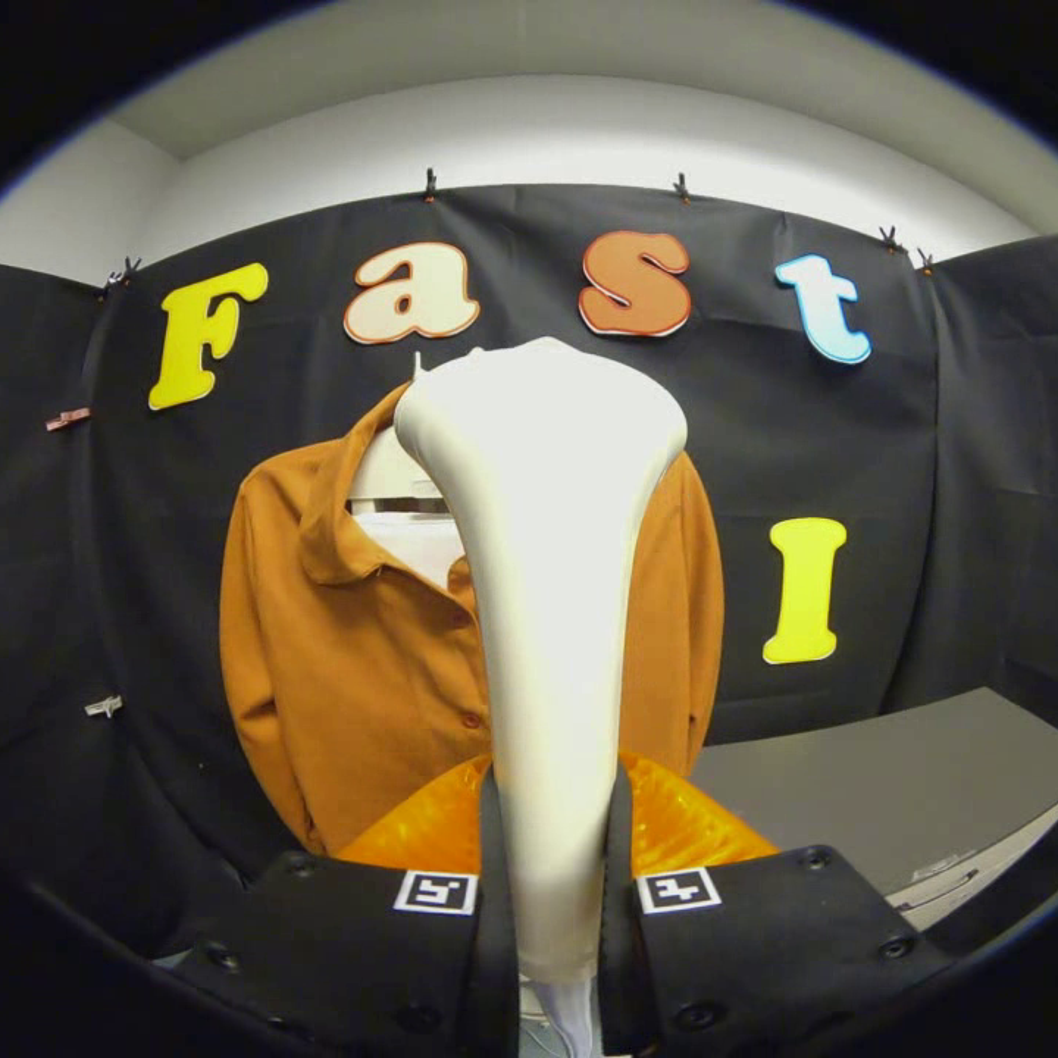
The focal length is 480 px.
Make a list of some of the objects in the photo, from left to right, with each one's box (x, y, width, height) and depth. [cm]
- yellow letter: [148, 263, 119, 148], 62.3 cm
- brown shirt: [220, 384, 504, 468], 34.5 cm
- yellow letter: [344, 242, 137, 102], 67.9 cm
- white clothes hanger: [348, 351, 93, 162], 34.8 cm
- yellow letter: [763, 517, 83, 147], 78.1 cm

